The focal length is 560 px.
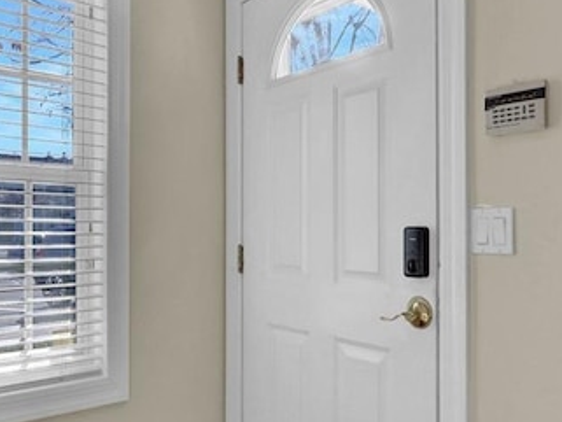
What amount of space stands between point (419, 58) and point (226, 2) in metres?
1.02

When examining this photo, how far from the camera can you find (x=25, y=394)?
1.76 meters

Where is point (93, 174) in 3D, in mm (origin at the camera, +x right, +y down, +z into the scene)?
(-680, -132, 1977)

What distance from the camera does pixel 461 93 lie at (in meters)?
1.60

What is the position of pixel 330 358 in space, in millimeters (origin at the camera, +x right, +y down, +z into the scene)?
(160, 505, 1945)

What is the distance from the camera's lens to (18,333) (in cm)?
177

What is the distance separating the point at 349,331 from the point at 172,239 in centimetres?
77

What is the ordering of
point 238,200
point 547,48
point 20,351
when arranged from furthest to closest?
point 238,200 → point 20,351 → point 547,48

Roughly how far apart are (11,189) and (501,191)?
147 cm

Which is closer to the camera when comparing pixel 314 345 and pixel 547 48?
pixel 547 48

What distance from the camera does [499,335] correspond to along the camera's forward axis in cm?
153

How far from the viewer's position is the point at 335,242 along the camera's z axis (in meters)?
1.93

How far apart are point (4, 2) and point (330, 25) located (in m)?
1.09

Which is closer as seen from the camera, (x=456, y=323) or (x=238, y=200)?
(x=456, y=323)

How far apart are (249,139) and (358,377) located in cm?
99

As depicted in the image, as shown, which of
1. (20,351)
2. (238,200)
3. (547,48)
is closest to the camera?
(547,48)

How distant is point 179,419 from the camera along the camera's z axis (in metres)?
2.19

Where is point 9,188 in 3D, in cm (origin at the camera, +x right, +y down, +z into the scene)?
(-90, -7, 177)

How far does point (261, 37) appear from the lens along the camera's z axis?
222 cm

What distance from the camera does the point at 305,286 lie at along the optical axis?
2.03m

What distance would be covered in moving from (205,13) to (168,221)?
879 millimetres

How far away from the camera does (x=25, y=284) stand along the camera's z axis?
180cm
